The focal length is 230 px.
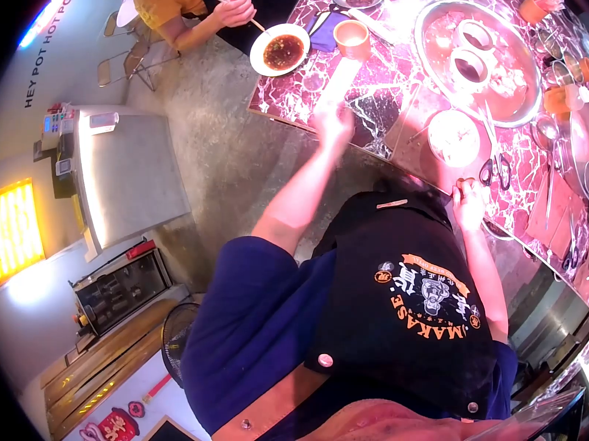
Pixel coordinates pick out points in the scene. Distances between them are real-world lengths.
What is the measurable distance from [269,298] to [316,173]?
294 millimetres

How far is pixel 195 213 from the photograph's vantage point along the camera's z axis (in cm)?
192.1

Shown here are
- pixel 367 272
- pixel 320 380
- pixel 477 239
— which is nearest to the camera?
pixel 320 380

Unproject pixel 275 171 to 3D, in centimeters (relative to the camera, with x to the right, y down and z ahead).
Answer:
(-13.4, -34.1, 154.0)

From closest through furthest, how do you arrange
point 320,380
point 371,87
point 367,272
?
point 320,380, point 367,272, point 371,87

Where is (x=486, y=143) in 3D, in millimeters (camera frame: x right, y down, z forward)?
(495, -207, 404)

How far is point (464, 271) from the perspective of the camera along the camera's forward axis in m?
0.26

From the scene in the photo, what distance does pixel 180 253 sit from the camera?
7.176 ft

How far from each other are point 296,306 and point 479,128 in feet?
1.98

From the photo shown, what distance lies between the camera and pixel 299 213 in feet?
1.42

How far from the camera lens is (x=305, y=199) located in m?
0.44

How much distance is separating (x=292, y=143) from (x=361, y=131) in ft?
3.10

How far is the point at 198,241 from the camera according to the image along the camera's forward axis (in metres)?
2.00

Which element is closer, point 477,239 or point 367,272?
point 367,272

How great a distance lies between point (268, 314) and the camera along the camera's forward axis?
21.6 centimetres

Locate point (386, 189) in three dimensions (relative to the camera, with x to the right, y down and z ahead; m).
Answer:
(0.545, -0.189, 1.264)

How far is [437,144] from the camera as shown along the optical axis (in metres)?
0.43

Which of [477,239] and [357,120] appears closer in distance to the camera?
[477,239]

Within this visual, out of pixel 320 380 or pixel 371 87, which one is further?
pixel 371 87

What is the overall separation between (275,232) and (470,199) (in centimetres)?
45.2

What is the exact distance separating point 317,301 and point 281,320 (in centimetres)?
4.4

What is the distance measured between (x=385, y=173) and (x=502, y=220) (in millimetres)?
894

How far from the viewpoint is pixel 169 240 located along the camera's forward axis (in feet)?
7.45
